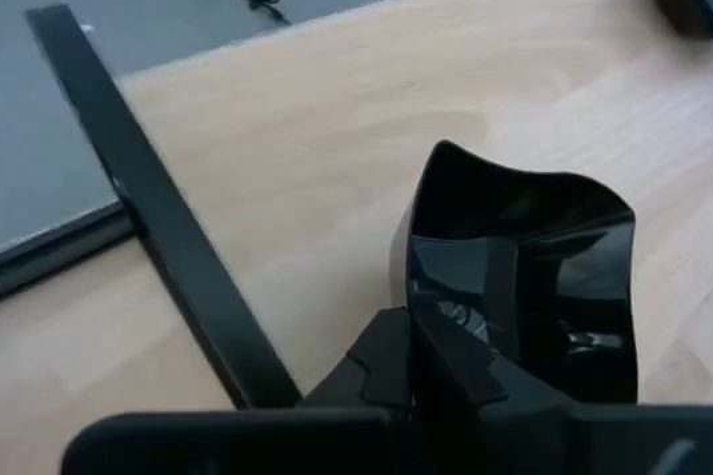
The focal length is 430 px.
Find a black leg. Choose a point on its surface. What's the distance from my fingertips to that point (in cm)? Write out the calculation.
Where the fingertips would meet: pixel (402, 314), depth ≈ 11.0 cm
Black leg: pixel (160, 235), depth ≈ 12.8 cm
Forward = object depth - fingertip depth = 12.8 - 11.0 = 1.8 cm
Right of the fingertips ≈ -7.0 cm
Down from the fingertips ≈ -2.0 cm
Total distance = sqrt(forward^2 + right^2 + down^2) = sqrt(1.8^2 + (-7.0)^2 + (-2.0)^2) = 7.5 cm
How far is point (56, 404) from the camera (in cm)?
22.9
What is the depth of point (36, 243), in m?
0.25
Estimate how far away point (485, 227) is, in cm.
13.2
